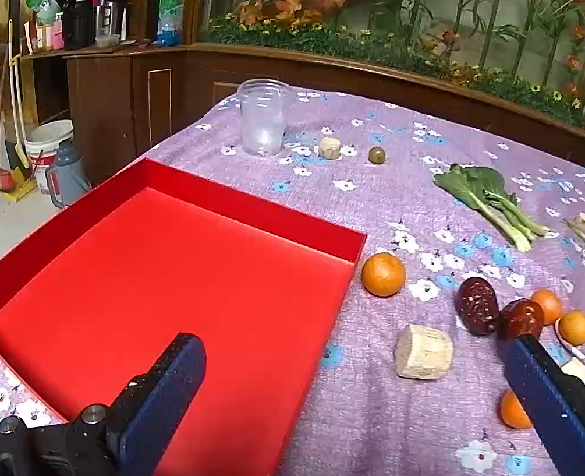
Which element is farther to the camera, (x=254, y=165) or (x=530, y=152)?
(x=530, y=152)

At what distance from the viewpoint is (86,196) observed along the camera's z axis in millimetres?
274

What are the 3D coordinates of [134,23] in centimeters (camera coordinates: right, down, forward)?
(-77.7, -95.7, 131.9)

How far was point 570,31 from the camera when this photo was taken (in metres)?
0.959

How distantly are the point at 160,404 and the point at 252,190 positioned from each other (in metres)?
0.321

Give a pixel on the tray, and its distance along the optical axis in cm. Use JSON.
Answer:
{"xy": [171, 281], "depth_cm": 26.1}

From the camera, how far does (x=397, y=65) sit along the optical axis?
1.239 m

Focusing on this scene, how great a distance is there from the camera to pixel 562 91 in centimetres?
110.2

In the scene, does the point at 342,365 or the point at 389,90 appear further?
the point at 389,90

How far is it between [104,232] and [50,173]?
1501 mm

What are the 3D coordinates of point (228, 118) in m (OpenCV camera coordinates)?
(-0.106, -0.186, 0.540)

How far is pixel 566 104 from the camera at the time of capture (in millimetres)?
1104

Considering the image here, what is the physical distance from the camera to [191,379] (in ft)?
0.340

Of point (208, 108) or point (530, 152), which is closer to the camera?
point (530, 152)

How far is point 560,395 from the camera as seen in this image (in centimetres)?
6.4

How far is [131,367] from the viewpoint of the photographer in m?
0.199

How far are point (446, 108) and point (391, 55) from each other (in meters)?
0.304

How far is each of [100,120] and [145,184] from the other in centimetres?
137.8
